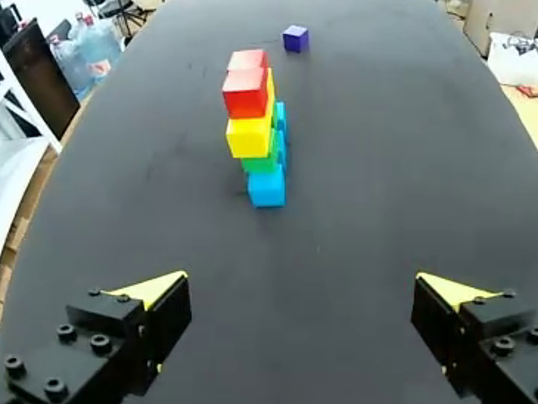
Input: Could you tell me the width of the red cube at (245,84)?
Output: About 3.5 cm.
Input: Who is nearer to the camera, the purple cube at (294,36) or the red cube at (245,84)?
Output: The red cube.
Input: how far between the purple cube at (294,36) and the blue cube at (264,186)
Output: About 27.9 cm.
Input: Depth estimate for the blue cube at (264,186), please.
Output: About 28.3 cm.
